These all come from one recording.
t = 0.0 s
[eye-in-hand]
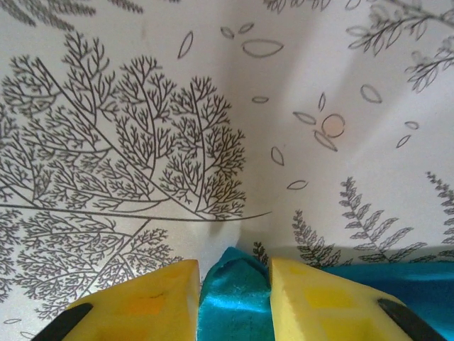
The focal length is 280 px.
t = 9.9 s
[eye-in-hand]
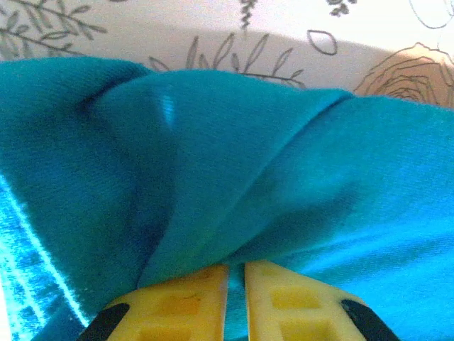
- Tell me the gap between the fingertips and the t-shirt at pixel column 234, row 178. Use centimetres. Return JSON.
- {"result_cm": 4.3}
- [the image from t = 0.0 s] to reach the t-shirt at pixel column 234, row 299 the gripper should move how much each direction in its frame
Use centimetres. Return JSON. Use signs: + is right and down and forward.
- {"right_cm": 0.0, "down_cm": 1.0, "forward_cm": -0.3}
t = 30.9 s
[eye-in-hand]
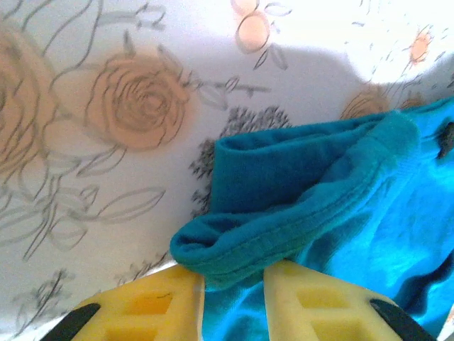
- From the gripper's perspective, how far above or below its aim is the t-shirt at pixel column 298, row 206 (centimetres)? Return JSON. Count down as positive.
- {"down_cm": -2.5}
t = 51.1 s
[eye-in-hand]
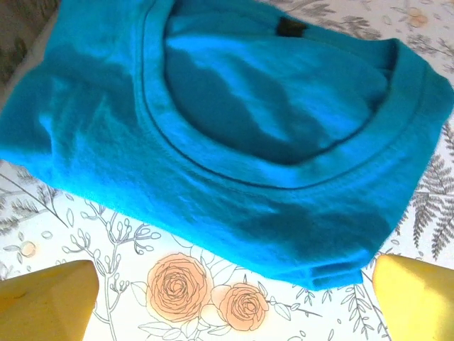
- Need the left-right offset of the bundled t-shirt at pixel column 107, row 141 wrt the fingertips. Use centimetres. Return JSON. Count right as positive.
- {"right_cm": -6.8}
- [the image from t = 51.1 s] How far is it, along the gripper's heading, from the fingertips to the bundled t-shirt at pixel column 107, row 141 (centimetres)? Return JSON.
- {"result_cm": 7.1}
